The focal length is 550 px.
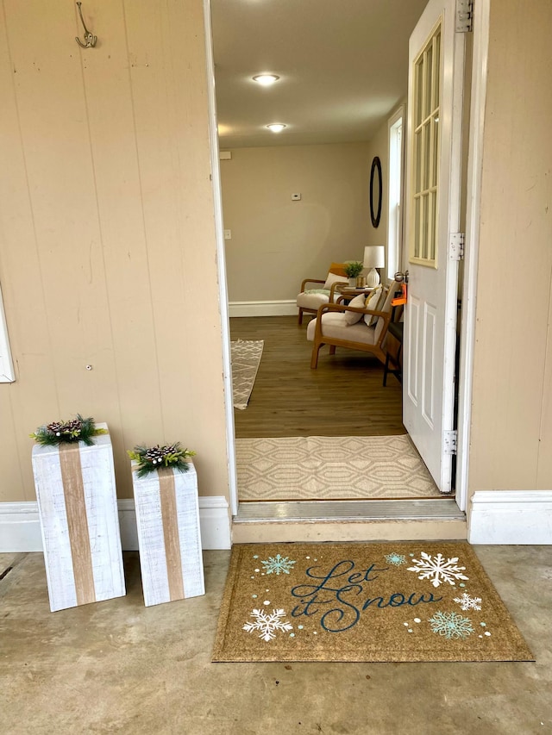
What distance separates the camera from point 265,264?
27.9 feet

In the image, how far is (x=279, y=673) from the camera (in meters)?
1.66

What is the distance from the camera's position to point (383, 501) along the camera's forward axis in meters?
2.45

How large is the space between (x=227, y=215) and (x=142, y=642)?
7.25 m

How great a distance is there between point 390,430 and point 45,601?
6.94ft

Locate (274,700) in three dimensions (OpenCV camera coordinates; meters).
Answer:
(0.00, 0.94, 1.56)

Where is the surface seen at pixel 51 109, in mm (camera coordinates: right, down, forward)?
(-826, -951, 2031)

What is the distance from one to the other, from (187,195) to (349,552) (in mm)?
1546

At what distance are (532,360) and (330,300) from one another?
4130 mm

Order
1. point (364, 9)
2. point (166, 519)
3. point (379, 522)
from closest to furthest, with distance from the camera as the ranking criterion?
point (166, 519) → point (379, 522) → point (364, 9)

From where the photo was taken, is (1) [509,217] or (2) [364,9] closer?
(1) [509,217]

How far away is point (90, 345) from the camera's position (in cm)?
223

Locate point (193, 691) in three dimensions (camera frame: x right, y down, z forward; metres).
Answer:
(-0.24, 0.94, 1.60)

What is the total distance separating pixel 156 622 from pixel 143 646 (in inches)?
4.9

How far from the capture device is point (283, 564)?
218 centimetres

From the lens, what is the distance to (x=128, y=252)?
2137 mm

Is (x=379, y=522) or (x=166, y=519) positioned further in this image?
(x=379, y=522)

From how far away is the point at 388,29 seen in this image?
369 cm

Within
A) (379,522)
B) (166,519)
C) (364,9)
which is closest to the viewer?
(166,519)

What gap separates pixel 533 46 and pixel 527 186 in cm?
47

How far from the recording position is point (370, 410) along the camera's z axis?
12.5 ft

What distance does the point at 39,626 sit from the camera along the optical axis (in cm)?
191
